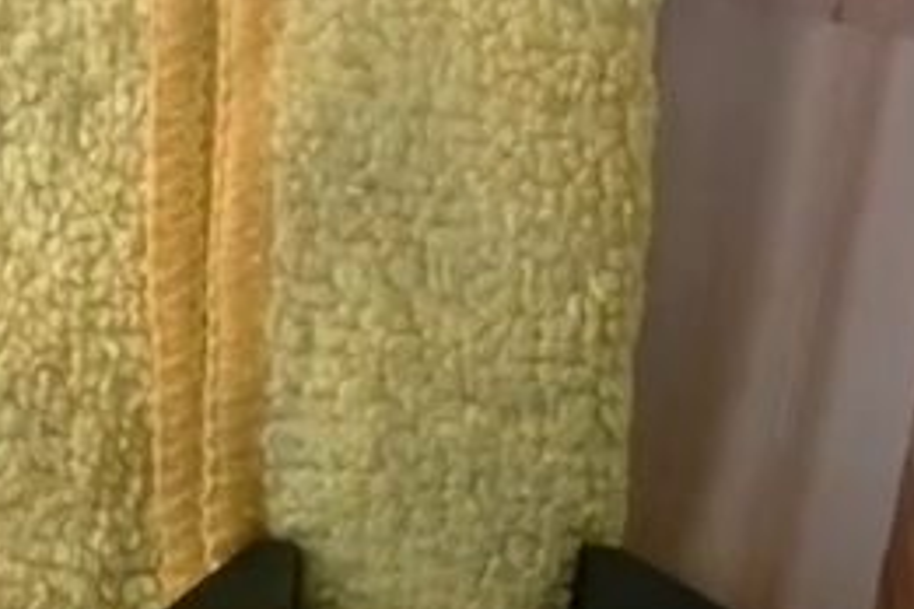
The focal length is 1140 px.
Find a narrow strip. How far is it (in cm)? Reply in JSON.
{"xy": [428, 222], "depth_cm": 10.1}
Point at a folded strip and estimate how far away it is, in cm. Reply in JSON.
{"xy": [428, 523], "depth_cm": 10.1}
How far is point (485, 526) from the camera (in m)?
0.100
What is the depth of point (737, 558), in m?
0.102
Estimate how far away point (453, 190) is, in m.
0.100
